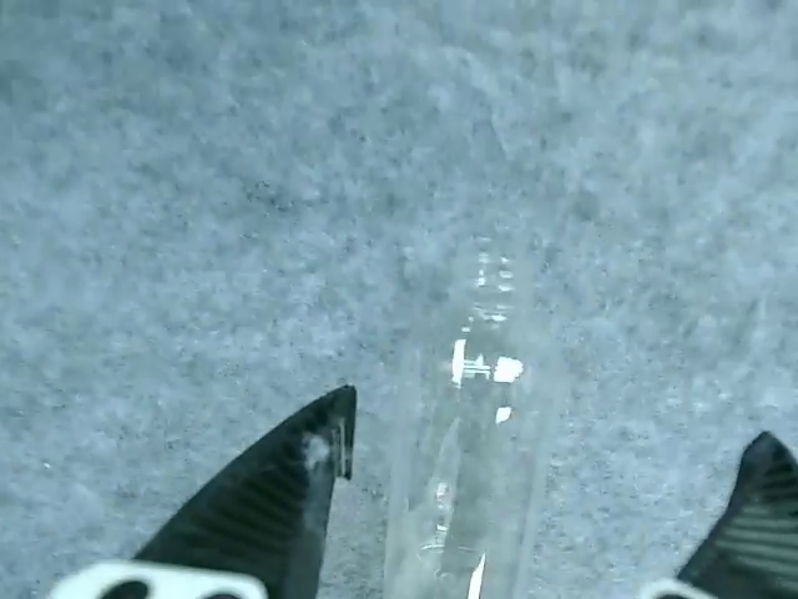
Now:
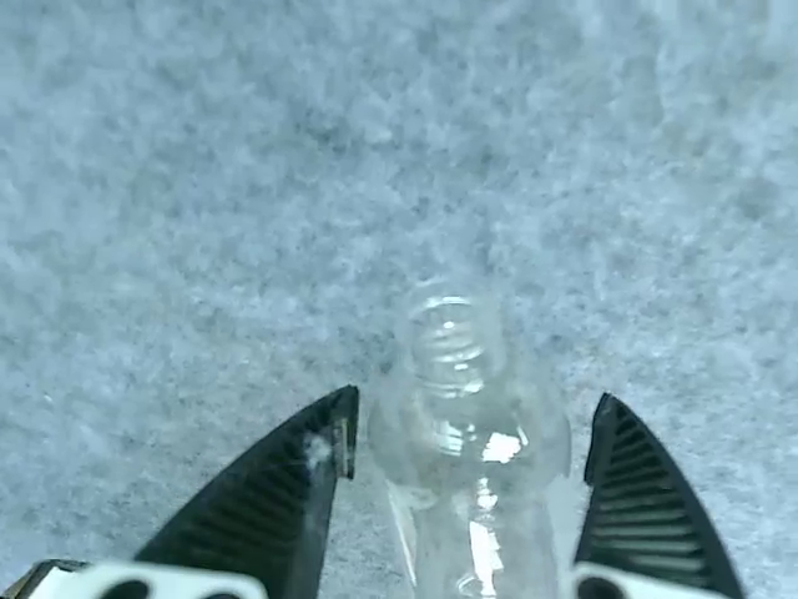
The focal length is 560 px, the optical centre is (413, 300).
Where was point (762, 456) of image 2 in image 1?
[651, 410]
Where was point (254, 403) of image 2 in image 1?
[234, 436]
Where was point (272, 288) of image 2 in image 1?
[242, 328]
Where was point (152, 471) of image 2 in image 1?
[145, 523]
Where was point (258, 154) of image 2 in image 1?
[222, 220]
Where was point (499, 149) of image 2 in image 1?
[399, 193]
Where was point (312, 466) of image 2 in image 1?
on the gripper
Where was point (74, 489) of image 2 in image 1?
[69, 558]
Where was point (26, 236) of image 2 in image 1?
[33, 314]
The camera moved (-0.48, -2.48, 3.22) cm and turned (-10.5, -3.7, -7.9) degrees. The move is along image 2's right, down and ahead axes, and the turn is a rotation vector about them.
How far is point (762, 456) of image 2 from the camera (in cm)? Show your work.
Match in image 1: (651, 410)
Lens distortion: small
Without the rotation = (651, 410) rotated by (10.5, 3.7, 7.9) degrees = (678, 342)
Parallax in y = 342 - 456 = -114 px
Pixels from centre = 342 - 300 = 42 px
Depth = (focal length * move down - pixels from centre * move ahead) / parallax = (560 * (-2.48) - 42 * 3.22) / (-114) = (-1388.8 - 135.24) / (-114) = -1524.04 / (-114) = 13.4 cm
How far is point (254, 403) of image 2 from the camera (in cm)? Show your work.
Match in image 1: (234, 436)
Lens distortion: small
Without the rotation = (234, 436) rotated by (10.5, 3.7, 7.9) degrees = (267, 307)
Parallax in y = 307 - 403 = -96 px
Pixels from centre = 307 - 300 = 7 px
Depth = (focal length * move down - pixels from centre * move ahead) / parallax = (560 * (-2.48) - 7 * 3.22) / (-96) = (-1388.8 - 22.54) / (-96) = -1411.34 / (-96) = 14.7 cm
